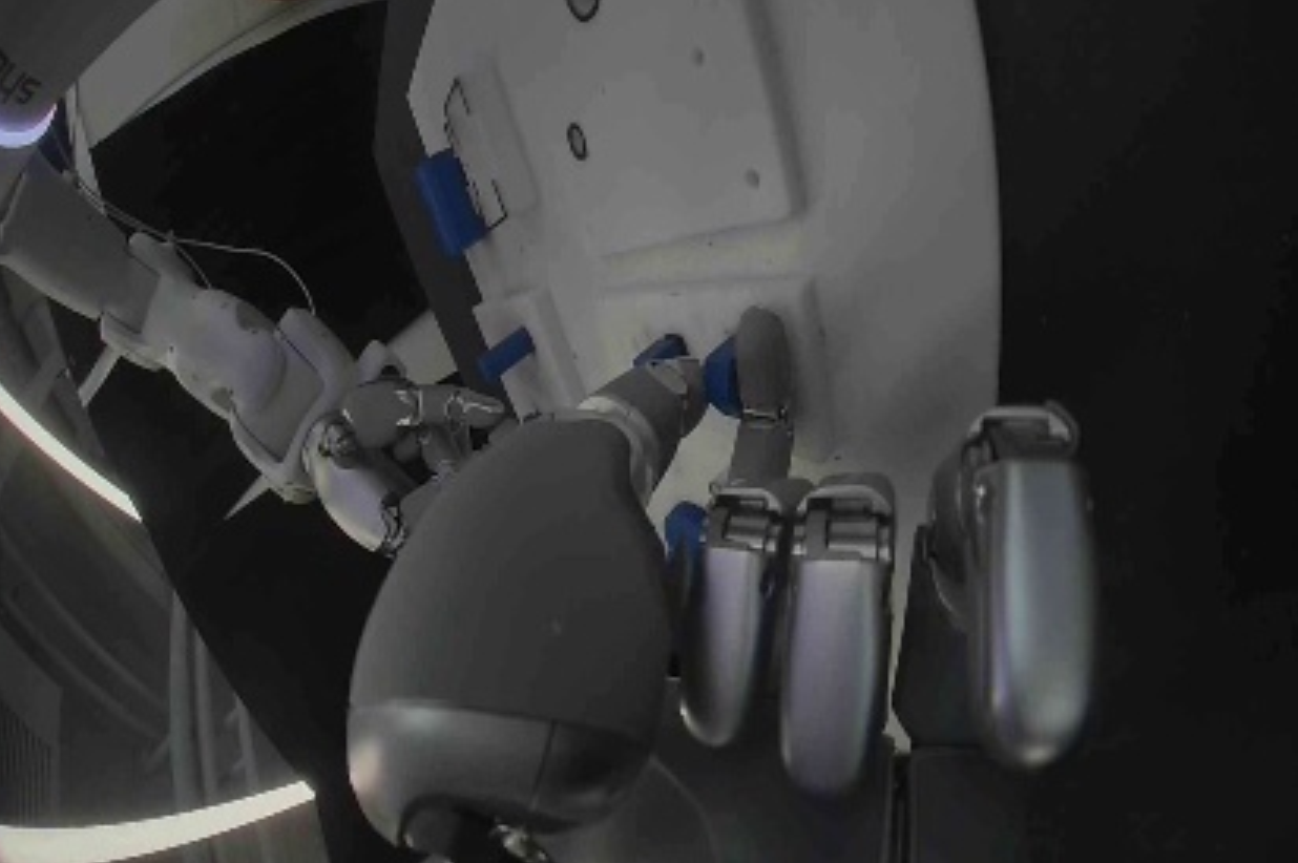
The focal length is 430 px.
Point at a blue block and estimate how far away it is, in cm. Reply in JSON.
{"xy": [442, 184], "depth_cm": 25.3}
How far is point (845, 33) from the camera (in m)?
0.076
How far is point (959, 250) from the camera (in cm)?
8.2
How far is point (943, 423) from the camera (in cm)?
10.4
